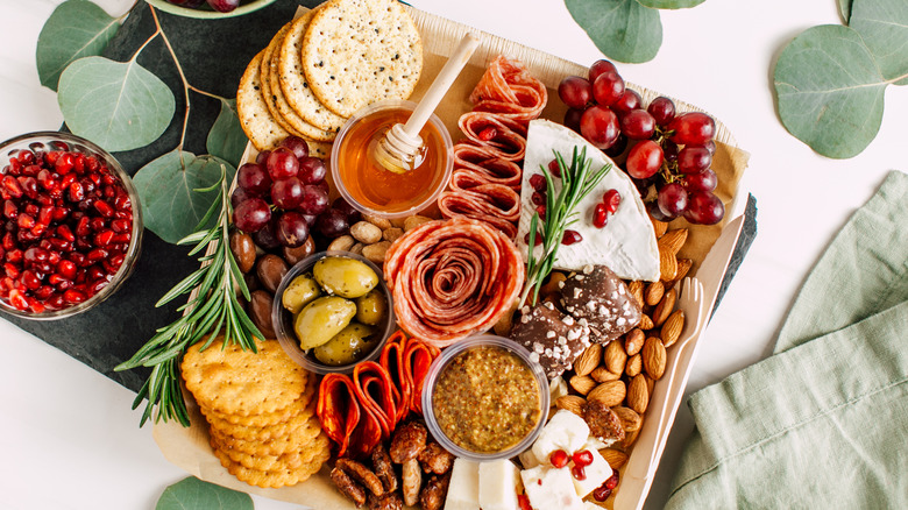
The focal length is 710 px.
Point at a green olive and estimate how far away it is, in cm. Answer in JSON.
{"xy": [347, 345], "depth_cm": 39.2}
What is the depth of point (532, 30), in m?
0.476
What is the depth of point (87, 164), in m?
0.416
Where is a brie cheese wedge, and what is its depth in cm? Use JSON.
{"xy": [596, 242], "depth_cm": 40.1}
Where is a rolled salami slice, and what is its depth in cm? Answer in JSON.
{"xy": [452, 278], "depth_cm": 40.5}
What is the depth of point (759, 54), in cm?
47.8
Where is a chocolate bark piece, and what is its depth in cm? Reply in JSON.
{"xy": [551, 338], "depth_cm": 38.8}
